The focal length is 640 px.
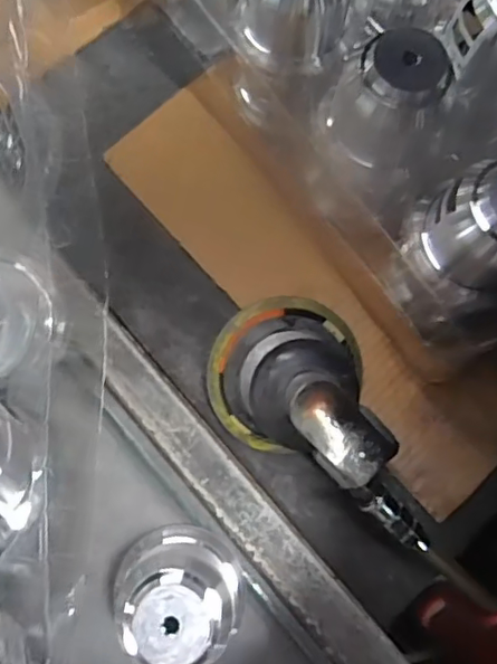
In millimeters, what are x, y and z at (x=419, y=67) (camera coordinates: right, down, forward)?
(104, -162, 388)

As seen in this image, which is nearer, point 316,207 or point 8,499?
point 8,499

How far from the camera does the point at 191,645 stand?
38.6 centimetres

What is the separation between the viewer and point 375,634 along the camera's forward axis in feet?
1.548

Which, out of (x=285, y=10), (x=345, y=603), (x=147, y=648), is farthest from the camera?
(x=345, y=603)

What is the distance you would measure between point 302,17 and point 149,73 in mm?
197

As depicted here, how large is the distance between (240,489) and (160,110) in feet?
1.076

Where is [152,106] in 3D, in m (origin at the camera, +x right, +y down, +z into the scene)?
(-0.088, -0.206, 0.573)

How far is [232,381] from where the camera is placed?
47.1 centimetres

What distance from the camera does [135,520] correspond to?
0.478 meters

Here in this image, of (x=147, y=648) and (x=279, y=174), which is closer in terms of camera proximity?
(x=147, y=648)

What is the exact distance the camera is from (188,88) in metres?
0.554

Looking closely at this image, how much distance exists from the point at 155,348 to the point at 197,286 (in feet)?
0.203

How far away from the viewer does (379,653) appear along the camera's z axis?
0.468m

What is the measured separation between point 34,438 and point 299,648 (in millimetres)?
240

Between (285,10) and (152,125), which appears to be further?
(152,125)

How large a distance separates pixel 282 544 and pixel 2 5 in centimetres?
41.0

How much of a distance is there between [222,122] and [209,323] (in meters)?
0.179

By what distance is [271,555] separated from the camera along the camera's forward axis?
0.477 meters

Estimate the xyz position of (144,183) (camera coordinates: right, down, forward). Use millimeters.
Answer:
(-90, -128, 544)

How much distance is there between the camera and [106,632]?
46.1 cm

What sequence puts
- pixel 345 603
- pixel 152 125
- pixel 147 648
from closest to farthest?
pixel 147 648
pixel 345 603
pixel 152 125

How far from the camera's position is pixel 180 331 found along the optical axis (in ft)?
1.724
